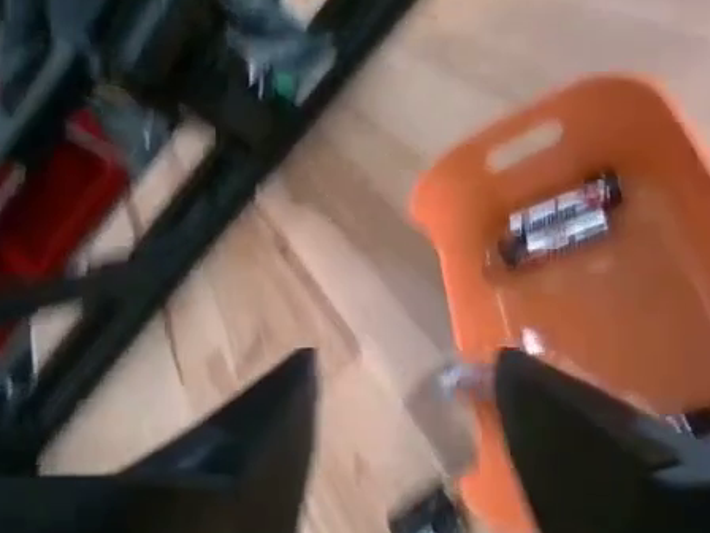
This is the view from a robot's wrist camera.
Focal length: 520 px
| the orange bin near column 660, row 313 sideways correction (inches; use signs: + is left) | -4.2 |
| fingertip-to-silver-black battery near column 525, row 246 lateral offset (inches; use signs: + is left) | -2.5 |
| range to the orange bin (inches) | 8.0 |
| the silver-black battery near column 525, row 246 forward distance from tips along the gripper's pointing direction (inches) | 5.2 |
